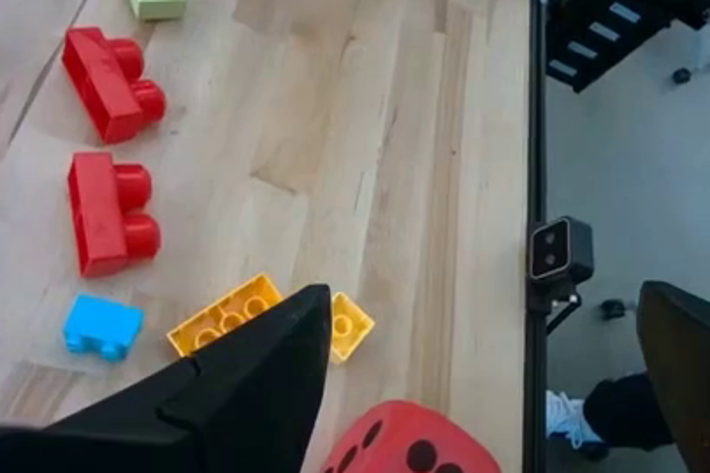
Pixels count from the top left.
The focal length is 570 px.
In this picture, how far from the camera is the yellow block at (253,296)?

It's about 13.3 inches away.

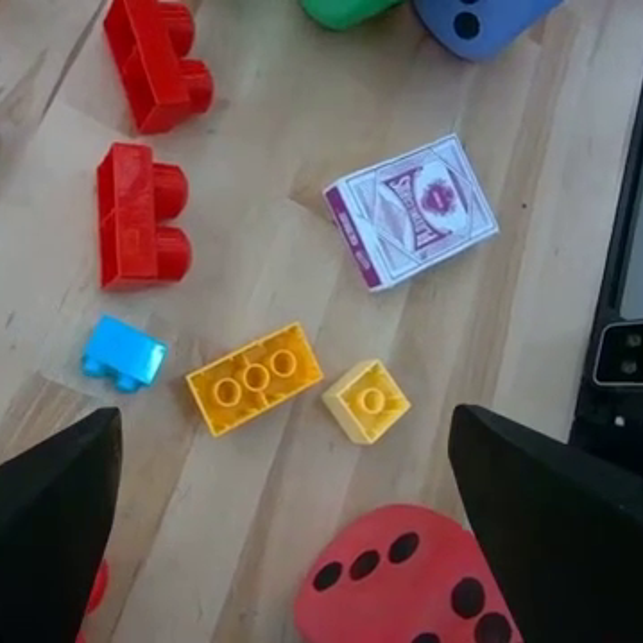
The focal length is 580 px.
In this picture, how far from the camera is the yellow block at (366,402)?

It's about 12.1 inches away.

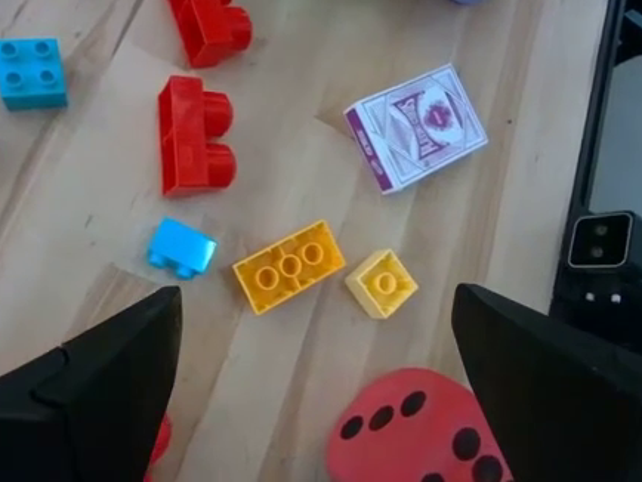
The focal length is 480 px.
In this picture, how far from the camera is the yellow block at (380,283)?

It's about 12.2 inches away.

